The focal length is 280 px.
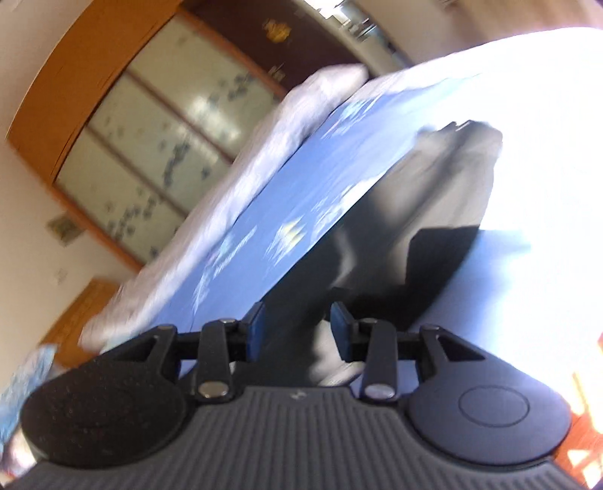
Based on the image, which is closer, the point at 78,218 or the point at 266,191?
the point at 266,191

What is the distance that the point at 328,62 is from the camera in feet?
7.116

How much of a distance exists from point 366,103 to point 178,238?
1313 mm

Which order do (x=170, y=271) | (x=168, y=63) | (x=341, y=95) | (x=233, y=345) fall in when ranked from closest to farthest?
(x=233, y=345) < (x=341, y=95) < (x=170, y=271) < (x=168, y=63)

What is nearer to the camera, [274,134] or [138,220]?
[274,134]

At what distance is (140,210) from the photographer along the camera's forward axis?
2231mm

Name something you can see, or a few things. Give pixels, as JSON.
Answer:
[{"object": "sheet", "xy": [294, 189]}]

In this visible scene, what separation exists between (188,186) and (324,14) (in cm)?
212.6

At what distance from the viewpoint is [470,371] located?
0.192ft

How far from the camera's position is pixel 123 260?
2.290 m

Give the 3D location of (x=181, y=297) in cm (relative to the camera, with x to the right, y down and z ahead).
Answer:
(-39.6, 16.0, 91.6)

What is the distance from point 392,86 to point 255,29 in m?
2.157

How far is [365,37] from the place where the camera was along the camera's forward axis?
2.205m

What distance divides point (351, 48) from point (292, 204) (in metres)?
2.481

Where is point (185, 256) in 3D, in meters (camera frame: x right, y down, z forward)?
(-0.428, 0.022, 1.043)

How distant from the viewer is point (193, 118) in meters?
2.032

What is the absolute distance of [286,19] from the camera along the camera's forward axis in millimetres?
1959

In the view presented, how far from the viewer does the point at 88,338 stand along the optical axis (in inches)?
47.59
